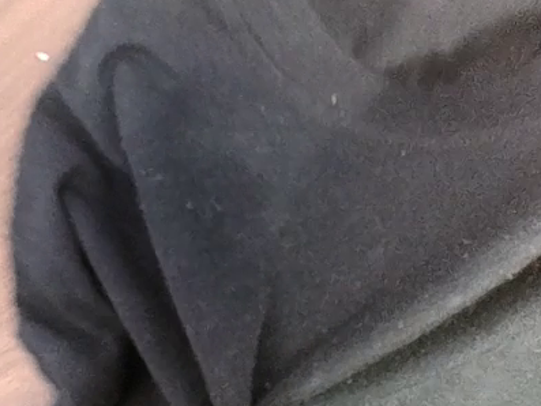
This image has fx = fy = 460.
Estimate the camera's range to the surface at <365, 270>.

The surface at <365, 270> sits about 0.139 m away.

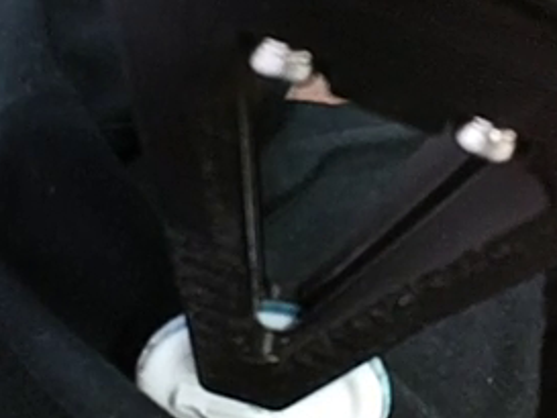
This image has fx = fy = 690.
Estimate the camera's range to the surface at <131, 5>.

The surface at <131, 5> sits about 0.055 m away.

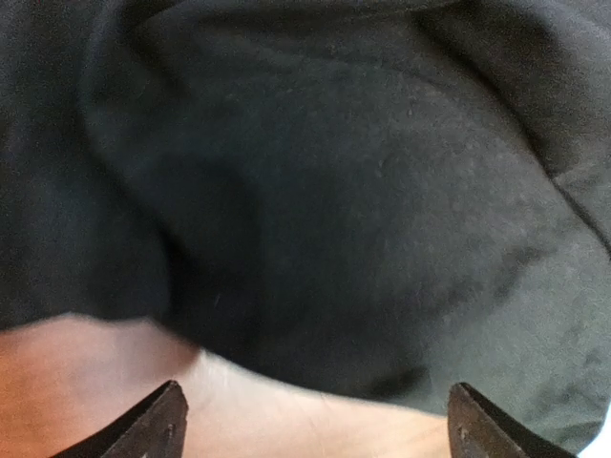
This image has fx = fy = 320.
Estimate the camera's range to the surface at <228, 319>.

The surface at <228, 319> sits about 0.110 m away.

